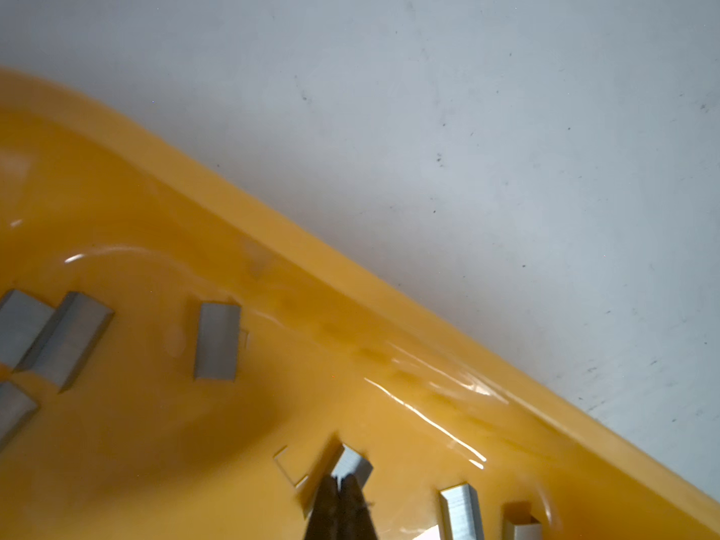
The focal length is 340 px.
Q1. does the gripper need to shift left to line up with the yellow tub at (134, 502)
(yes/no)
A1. yes

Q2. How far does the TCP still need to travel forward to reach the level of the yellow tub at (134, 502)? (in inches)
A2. about 0.4 inches

